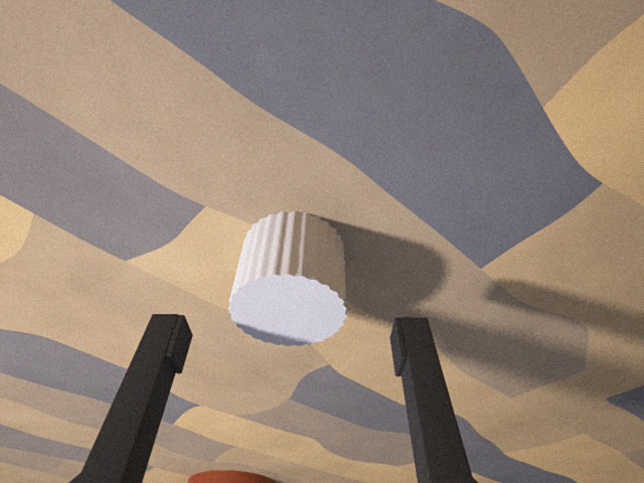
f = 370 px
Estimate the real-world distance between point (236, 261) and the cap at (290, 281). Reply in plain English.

Best guess: 0.047 m.

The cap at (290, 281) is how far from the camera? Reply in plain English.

It's about 0.116 m away.

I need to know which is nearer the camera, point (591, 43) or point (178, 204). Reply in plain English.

Point (591, 43) is closest.

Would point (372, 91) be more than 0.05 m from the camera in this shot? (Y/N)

Y

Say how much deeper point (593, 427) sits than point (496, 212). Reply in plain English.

It's 0.129 m farther away.

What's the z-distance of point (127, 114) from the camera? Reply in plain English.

Depth: 0.113 m.

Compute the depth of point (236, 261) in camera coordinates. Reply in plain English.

Point (236, 261) sits about 0.155 m away.

